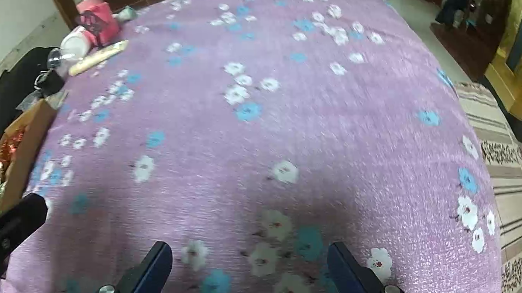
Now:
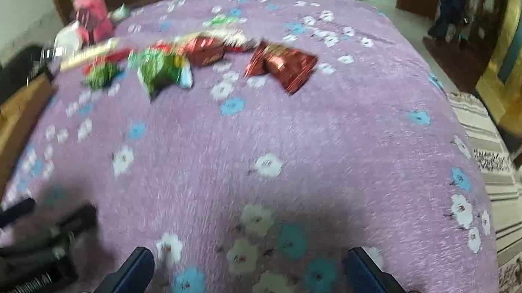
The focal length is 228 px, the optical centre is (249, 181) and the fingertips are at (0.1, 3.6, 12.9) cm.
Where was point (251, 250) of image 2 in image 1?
[271, 253]
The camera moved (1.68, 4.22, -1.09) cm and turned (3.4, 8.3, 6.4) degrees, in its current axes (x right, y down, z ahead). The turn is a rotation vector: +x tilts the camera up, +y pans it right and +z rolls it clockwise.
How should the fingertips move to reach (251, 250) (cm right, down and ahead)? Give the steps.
Same point in image 1: (271, 253)
Lens distortion: too large to triangulate
Estimated depth ≈ 12.8 cm
Right of the camera = (x - centre x) × depth / focal length = (251 - 249) × 12.8 / 228 = 0.1 cm
Down from the camera = (y - centre y) × depth / focal length = (250 - 181) × 12.8 / 228 = 3.9 cm
Offset = (right, down, depth) - fingertips = (0.1, 3.9, 12.8) - (0.1, 3.6, 12.9) = (0.0, 0.3, -0.1) cm
Between the fingers? yes
